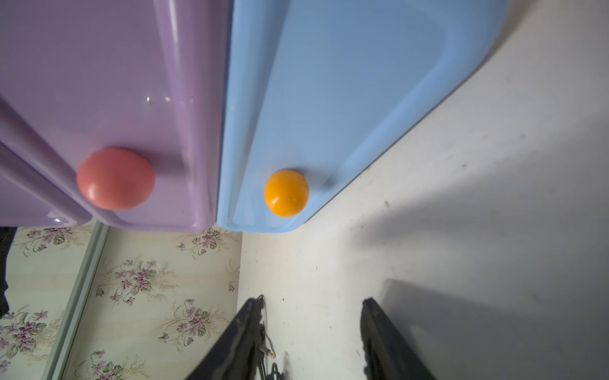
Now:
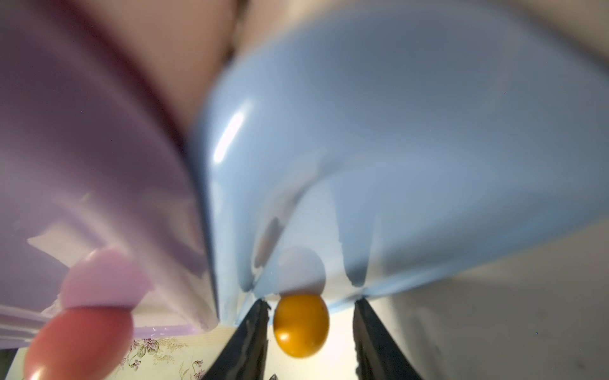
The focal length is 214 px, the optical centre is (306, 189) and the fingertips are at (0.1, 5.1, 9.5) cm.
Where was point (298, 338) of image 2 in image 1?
[284, 196]
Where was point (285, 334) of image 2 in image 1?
[275, 198]
